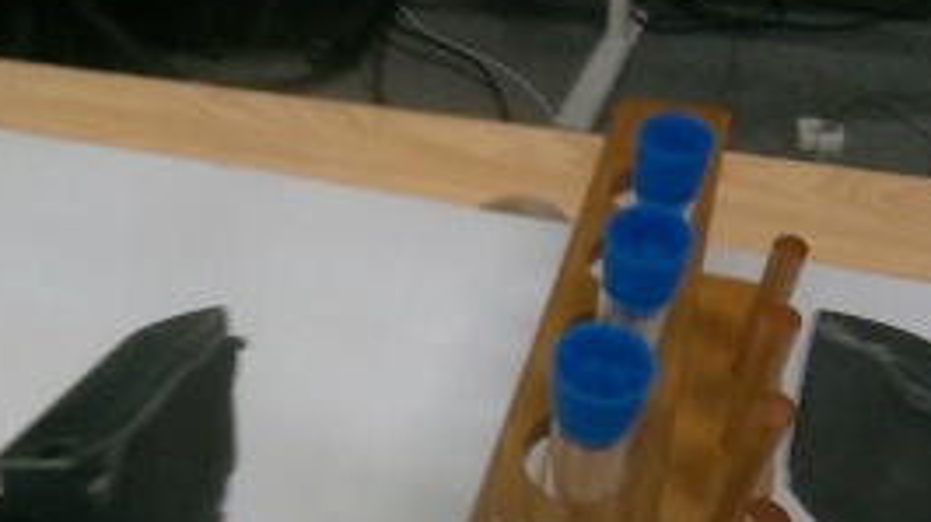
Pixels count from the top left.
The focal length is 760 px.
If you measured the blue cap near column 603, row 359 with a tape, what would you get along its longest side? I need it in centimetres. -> 2.1 centimetres
